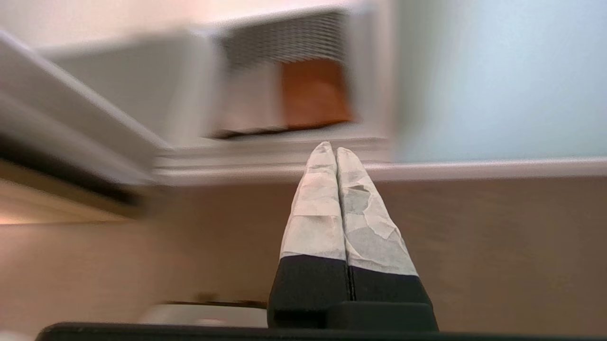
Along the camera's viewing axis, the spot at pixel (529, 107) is 563 mm out.
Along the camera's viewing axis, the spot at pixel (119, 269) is 1001 mm out.
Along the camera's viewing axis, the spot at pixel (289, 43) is 892 mm out.
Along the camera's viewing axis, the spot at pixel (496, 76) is 496 mm out.
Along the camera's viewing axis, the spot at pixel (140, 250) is 1008 mm out.
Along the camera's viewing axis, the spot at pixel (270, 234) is 926 mm out.
